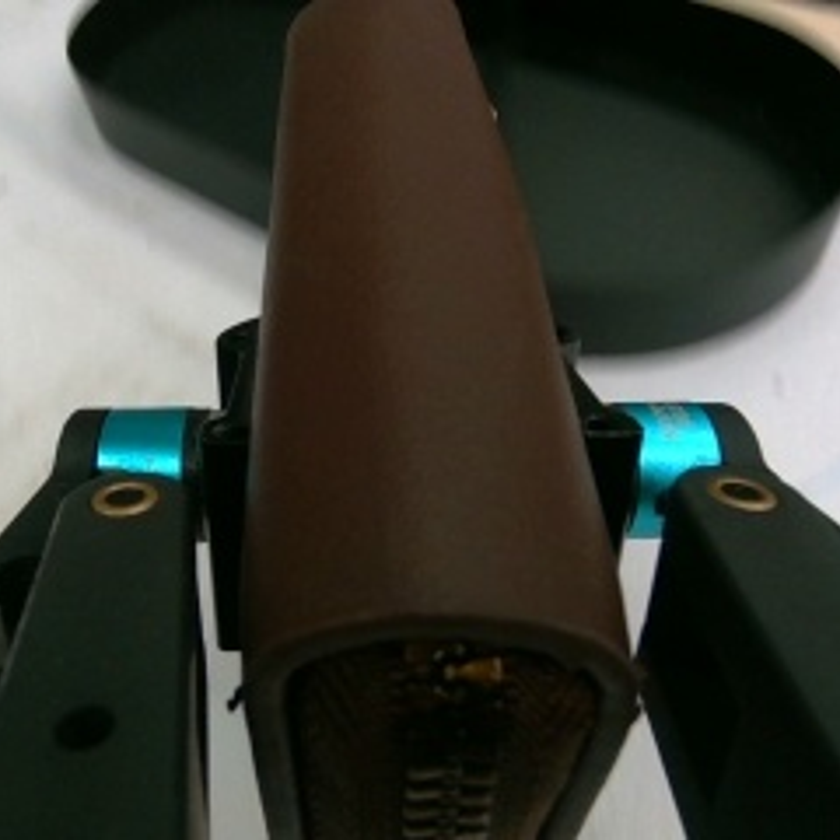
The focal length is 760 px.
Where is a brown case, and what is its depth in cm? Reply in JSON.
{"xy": [439, 684], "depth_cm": 6.3}
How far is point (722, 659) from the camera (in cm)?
6.5
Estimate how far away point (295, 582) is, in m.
0.064
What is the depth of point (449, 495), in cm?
6.6
